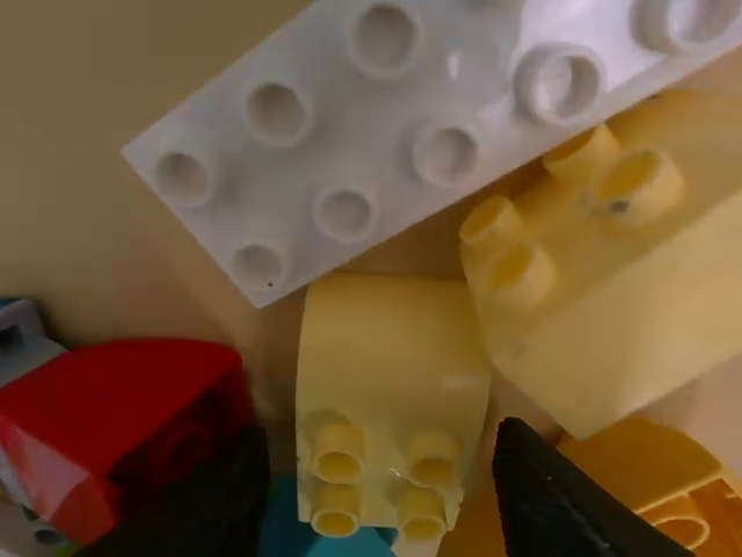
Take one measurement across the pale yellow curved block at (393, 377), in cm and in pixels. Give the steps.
Real span: about 4.9 cm
Edges: (386, 526), (398, 277)
Span in the image = sqrt((398 - 386)^2 + (526 - 277)^2) = 249 px
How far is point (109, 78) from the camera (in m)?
0.07
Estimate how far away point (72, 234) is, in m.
0.08
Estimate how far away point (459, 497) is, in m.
0.08
